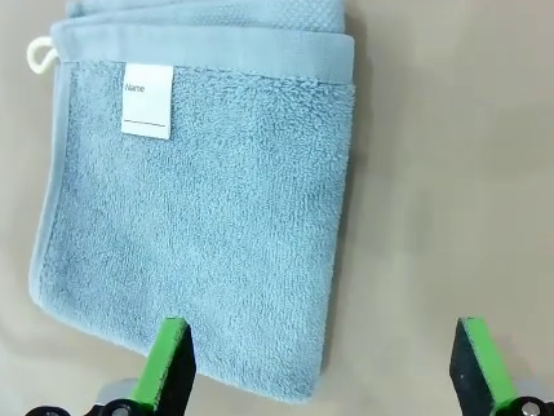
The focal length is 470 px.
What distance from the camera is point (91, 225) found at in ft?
0.85

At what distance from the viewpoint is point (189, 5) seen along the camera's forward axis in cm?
20.4

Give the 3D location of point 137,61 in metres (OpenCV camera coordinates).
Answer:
(-0.071, -0.073, 0.221)

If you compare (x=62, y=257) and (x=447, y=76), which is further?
(x=62, y=257)

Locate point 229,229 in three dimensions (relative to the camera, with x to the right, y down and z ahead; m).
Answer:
(-0.022, 0.010, 0.216)

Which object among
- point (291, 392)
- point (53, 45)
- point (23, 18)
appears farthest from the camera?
point (23, 18)

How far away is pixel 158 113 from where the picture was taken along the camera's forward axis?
0.22 meters

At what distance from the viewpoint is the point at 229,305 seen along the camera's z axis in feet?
0.75

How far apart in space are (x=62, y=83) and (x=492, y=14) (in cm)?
23.0

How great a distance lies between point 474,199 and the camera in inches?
6.86

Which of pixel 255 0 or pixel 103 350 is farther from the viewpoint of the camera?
pixel 103 350

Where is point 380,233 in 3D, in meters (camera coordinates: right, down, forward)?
(0.044, 0.011, 0.196)

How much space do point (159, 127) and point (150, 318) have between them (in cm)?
10.8

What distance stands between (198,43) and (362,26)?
0.07 meters

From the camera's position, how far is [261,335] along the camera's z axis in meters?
0.22

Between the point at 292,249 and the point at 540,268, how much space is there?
106 millimetres

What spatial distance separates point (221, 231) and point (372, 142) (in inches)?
3.21

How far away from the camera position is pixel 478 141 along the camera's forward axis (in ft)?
0.55

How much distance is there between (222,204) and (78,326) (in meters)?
0.14

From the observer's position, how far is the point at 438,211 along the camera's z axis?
0.18 metres

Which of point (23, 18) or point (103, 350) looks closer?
point (23, 18)

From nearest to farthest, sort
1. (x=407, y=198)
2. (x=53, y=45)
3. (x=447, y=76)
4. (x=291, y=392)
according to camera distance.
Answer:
1. (x=447, y=76)
2. (x=407, y=198)
3. (x=291, y=392)
4. (x=53, y=45)

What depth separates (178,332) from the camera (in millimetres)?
130
